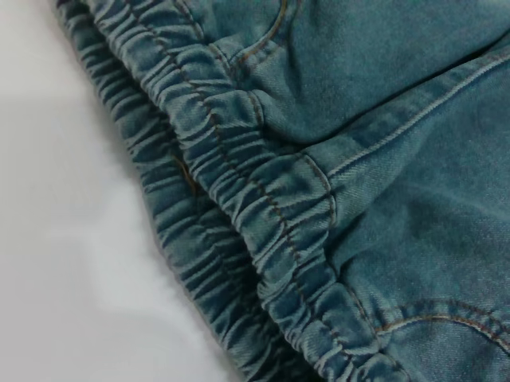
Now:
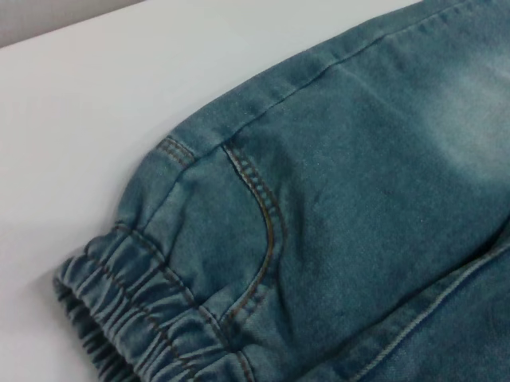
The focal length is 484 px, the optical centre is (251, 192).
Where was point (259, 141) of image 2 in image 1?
out of view
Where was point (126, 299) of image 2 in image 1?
[133, 16]
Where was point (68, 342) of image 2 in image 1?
[69, 51]
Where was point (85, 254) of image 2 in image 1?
out of view
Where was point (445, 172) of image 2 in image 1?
out of view
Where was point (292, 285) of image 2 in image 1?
[303, 45]
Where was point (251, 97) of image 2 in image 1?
out of view
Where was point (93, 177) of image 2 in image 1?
out of view
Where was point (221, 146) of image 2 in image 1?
out of view
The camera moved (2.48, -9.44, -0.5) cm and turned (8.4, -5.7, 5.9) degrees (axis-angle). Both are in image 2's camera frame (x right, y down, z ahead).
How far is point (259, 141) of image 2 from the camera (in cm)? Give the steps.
In image 1: out of view, so can't triangulate
Depth by eye ≈ 30.6 cm
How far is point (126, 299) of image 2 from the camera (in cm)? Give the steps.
In image 1: (133, 16)
Lens distortion: small
Corrected for the turn = (133, 16) rotated by (-8.4, 5.7, -5.9) degrees = (174, 105)
Shift in y = 105 - 299 = -194 px
Pixels from centre = 105 - 192 = -87 px
Depth = (focal length · move down - pixels from centre · move ahead) / shift = (484 · (-9.44) - (-87) · (-0.5)) / (-194) = (-4568.96 - 43.5) / (-194) = -4612.46 / (-194) = 23.8 cm
